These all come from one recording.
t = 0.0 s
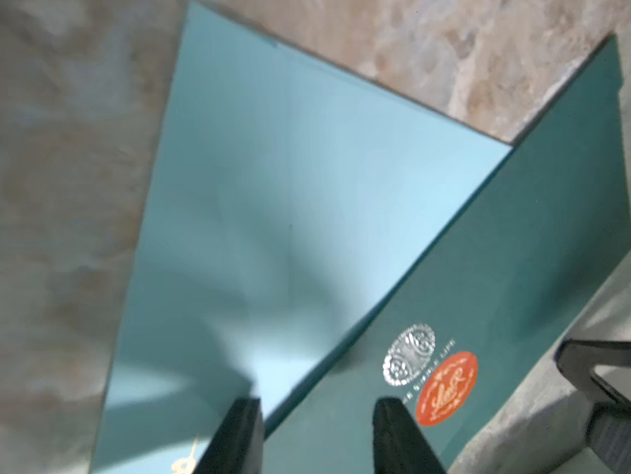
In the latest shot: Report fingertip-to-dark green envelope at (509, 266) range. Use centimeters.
Approx. 8.6 cm
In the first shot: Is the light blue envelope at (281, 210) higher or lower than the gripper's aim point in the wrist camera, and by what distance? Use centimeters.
Up 5.0 cm
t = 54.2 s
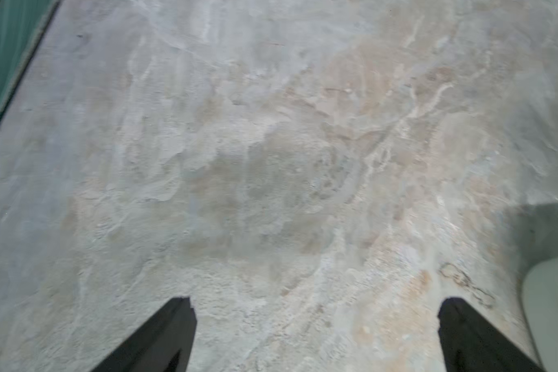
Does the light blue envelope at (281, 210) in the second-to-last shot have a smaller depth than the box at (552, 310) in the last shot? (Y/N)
Y
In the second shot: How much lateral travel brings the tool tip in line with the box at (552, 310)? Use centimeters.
Right 19.4 cm
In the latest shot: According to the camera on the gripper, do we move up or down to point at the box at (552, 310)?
Down
